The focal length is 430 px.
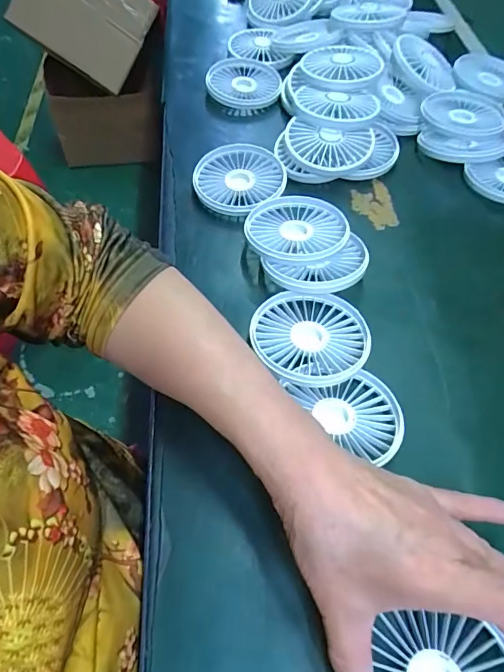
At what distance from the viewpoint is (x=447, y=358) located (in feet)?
1.158

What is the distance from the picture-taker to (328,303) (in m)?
0.356

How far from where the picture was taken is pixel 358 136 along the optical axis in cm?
43.8

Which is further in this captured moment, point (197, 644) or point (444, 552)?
point (197, 644)

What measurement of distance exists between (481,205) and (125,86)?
112.7 centimetres

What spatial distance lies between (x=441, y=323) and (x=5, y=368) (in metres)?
0.320

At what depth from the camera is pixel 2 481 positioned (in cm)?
17.6

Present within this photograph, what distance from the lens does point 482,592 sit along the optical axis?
0.191m

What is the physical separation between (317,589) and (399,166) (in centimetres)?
41.3

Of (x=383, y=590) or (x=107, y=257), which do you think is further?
(x=107, y=257)

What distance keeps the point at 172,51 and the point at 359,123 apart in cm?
27.0

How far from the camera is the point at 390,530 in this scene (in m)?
0.202

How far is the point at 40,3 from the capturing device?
3.475 feet

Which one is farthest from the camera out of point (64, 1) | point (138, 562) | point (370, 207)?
point (64, 1)

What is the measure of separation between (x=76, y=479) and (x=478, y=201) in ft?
1.466

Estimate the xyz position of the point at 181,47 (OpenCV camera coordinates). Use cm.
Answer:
(-9.2, -38.0, 57.3)

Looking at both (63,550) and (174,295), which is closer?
(63,550)

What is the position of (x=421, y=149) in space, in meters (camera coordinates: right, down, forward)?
(0.186, -0.205, 0.478)

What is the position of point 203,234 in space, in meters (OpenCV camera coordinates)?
(-0.046, -0.096, 0.411)

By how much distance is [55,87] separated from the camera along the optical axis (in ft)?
4.452

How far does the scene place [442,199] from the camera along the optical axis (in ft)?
1.470

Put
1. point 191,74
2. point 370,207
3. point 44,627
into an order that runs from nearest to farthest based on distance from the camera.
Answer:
1. point 44,627
2. point 370,207
3. point 191,74

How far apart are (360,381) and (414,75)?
404 mm
